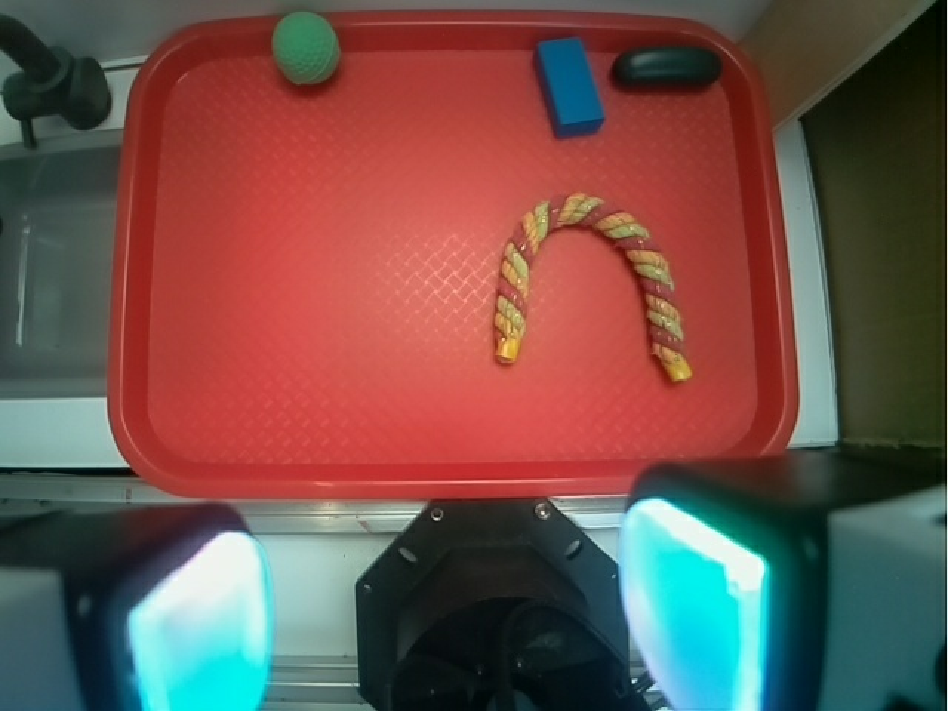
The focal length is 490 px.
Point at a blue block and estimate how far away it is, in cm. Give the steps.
Location: (569, 85)
Endpoints: (545, 93), (594, 80)
Size in the image = √((594 - 545)² + (93 - 80)²) = 51 px
Real size ≈ 3.3 cm
Distance = focal length · real size / size in the image = 490 · 3.3 / 51 = 31.7 cm
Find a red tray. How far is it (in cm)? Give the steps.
Location: (296, 298)
Endpoints: (115, 257), (784, 252)
Size in the image = √((784 - 115)² + (257 - 252)²) = 669 px
Real size ≈ 41.5 cm
Distance = focal length · real size / size in the image = 490 · 41.5 / 669 = 30.4 cm
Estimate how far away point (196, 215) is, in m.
0.30
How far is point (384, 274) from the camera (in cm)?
30.1
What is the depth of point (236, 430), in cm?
29.2
